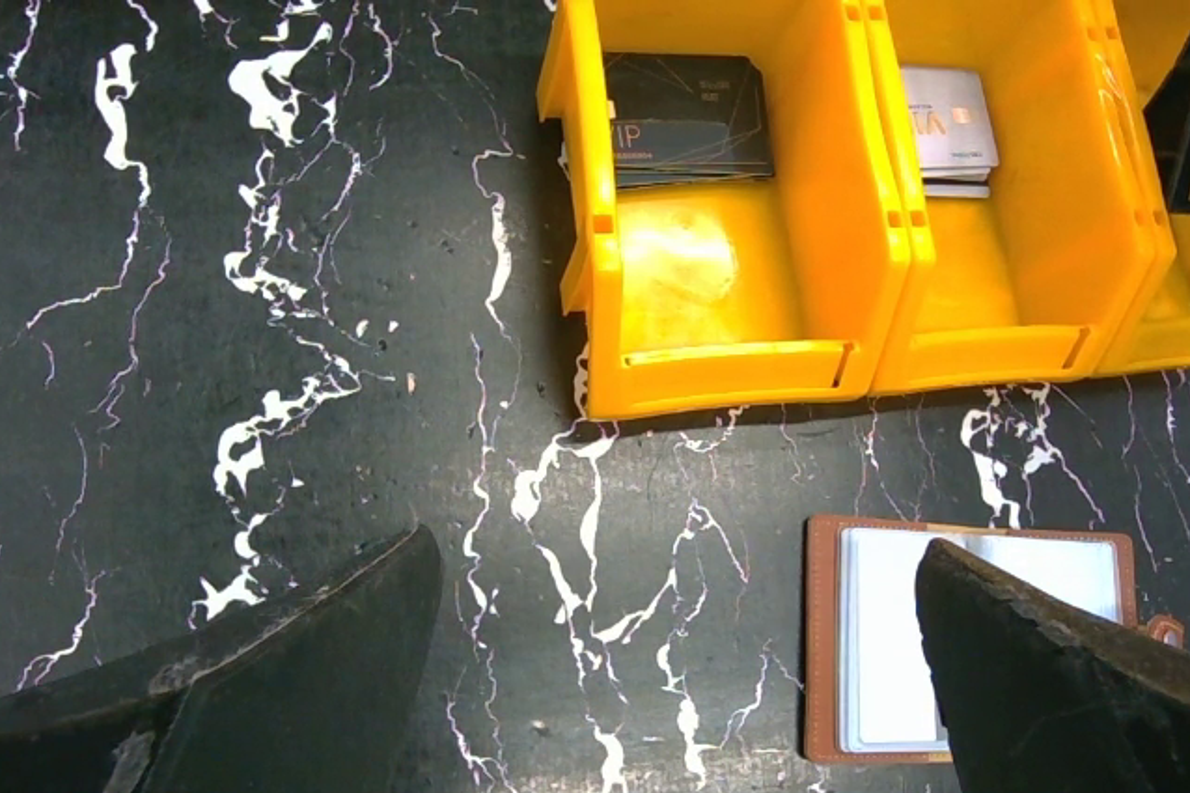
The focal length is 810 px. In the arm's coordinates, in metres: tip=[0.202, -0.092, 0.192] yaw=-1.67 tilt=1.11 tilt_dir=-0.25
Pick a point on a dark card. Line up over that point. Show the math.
Dark card: pixel (683, 116)
Going straight down, the gripper lands at: (543, 590)
Gap right in the picture ≈ 0.052 m
Gap up in the picture ≈ 0.209 m
Picture right, in the arm's axes = (cos(yaw), sin(yaw)) = (cos(-1.67), sin(-1.67)) = (-0.099, -0.995)
Picture up, in the arm's axes = (-sin(yaw), cos(yaw)) = (0.995, -0.099)
Move = gap right * picture right + gap up * picture up = 0.052 * (-0.099, -0.995) + 0.209 * (0.995, -0.099) = (0.203, -0.072) m
Goal = tip + move = (0.202, -0.092) + (0.203, -0.072) = (0.405, -0.164) m
Length of the move = sqrt(0.203^2 + (-0.072)^2) = 0.215 m
Lined up to begin with (within 0.02 m)? 0.215 >= 0.02, so no
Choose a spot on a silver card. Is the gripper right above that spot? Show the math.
Silver card: pixel (946, 116)
Going straight down, the gripper lands at: (543, 590)
Gap right in the picture ≈ 0.186 m
Gap up in the picture ≈ 0.235 m
Picture right, in the arm's axes = (cos(yaw), sin(yaw)) = (cos(-1.67), sin(-1.67)) = (-0.099, -0.995)
Picture up, in the arm's axes = (-sin(yaw), cos(yaw)) = (0.995, -0.099)
Move = gap right * picture right + gap up * picture up = 0.186 * (-0.099, -0.995) + 0.235 * (0.995, -0.099) = (0.215, -0.208) m
Goal = tip + move = (0.202, -0.092) + (0.215, -0.208) = (0.417, -0.300) m
Length of the move = sqrt(0.215^2 + (-0.208)^2) = 0.299 m
Lined up (within 0.02 m)? 0.299 >= 0.02, so no
